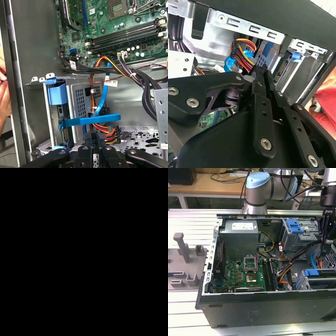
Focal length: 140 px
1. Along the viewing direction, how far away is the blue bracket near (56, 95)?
Around 20.6 cm.
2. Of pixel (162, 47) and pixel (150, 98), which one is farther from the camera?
Pixel (162, 47).
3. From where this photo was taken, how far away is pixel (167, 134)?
Around 13.5 cm.
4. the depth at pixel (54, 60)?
Around 33.7 cm.
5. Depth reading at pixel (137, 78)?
Around 22.8 cm.
